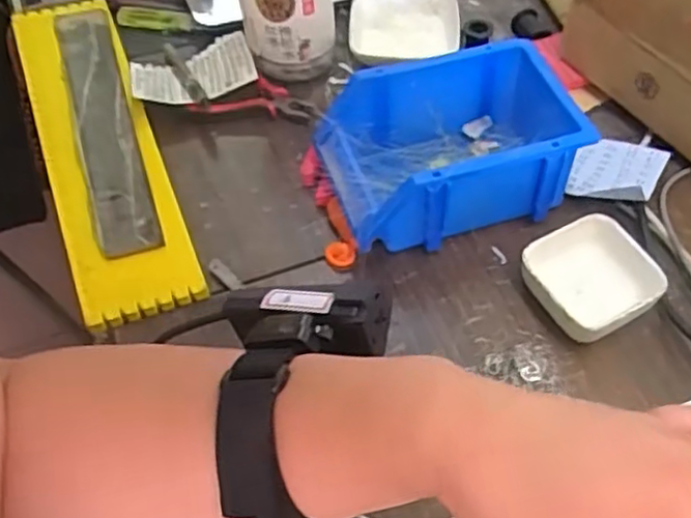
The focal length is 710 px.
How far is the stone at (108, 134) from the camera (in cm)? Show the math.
Opposite edges: (76, 14), (131, 255)
True size: about 19.8 cm
Size in pixels = sqrt((131 - 76)^2 + (255 - 14)^2) = 247 px
Depth = focal length * true size / size in pixels = 710 * 19.8 / 247 = 56.9 cm
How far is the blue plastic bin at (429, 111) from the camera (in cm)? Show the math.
Opposite edges: (334, 194), (591, 121)
True size: about 20.5 cm
Size in pixels = sqrt((591 - 334)^2 + (194 - 121)^2) = 267 px
Depth = focal length * true size / size in pixels = 710 * 20.5 / 267 = 54.5 cm
